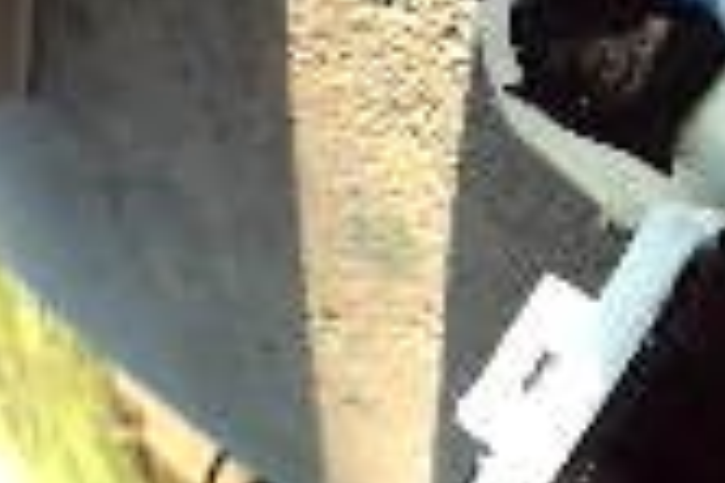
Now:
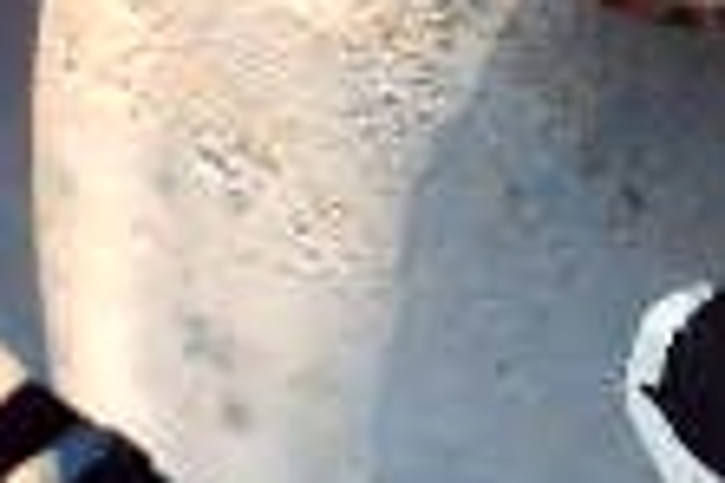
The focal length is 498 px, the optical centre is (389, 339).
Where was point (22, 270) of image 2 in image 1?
[278, 379]
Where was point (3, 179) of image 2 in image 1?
[228, 236]
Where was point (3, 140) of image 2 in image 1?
[219, 165]
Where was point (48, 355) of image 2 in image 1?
out of view
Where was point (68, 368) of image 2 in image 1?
out of view
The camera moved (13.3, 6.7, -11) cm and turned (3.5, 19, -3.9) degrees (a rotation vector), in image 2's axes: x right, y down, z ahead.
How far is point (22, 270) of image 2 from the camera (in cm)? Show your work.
Match in image 1: (278, 379)
Lens distortion: too large to triangulate
Depth ≈ 27.7 cm
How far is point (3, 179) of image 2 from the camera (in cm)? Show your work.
Match in image 1: (228, 236)
Lens distortion: too large to triangulate
Depth ≈ 24.7 cm
